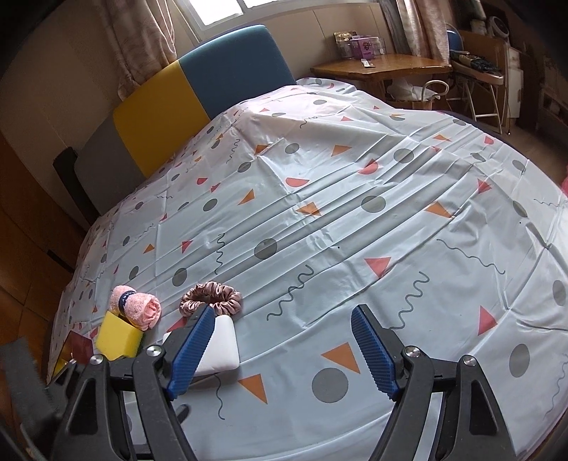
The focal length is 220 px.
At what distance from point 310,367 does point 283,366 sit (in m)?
0.025

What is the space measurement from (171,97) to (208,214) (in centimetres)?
68.1

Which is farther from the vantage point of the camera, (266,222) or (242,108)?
(242,108)

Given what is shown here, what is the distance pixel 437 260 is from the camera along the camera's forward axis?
0.177m

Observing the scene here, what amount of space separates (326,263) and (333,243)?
0.083 feet

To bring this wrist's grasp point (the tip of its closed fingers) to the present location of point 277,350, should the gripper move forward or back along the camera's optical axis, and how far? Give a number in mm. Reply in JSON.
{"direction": "forward", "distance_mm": 60}

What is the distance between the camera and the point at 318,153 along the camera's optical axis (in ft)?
1.103

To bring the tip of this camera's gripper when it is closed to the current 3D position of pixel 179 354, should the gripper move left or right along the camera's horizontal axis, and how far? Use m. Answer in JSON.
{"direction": "left", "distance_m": 0.042}

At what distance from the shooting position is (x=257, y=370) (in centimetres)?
18.3

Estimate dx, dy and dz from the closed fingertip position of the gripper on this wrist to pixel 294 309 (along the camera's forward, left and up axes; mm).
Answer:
(80, -11, -24)

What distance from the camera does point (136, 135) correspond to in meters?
0.684

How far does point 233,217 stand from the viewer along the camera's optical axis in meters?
0.325

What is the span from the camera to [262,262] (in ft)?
0.842

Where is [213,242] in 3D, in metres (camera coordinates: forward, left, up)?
(0.309, 0.100, 0.009)

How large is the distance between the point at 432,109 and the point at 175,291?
1.119m

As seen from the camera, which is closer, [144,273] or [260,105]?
[144,273]

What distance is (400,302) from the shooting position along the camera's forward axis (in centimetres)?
17.2

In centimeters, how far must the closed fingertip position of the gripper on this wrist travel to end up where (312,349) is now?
7.8

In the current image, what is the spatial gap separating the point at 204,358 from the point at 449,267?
25.7 centimetres

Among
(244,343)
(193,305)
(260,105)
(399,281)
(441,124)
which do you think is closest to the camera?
(399,281)

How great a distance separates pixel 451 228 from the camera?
0.186 meters

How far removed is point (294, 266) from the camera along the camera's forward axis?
237 millimetres

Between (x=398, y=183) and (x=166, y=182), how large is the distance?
603 millimetres

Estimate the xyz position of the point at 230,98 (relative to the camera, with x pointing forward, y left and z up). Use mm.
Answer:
(687, 201, 582)

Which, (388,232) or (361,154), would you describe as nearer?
(388,232)

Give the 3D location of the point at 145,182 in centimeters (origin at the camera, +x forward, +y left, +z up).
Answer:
(76.9, 58.5, 27.8)

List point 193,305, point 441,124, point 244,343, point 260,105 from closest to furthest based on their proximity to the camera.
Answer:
point 244,343
point 193,305
point 441,124
point 260,105
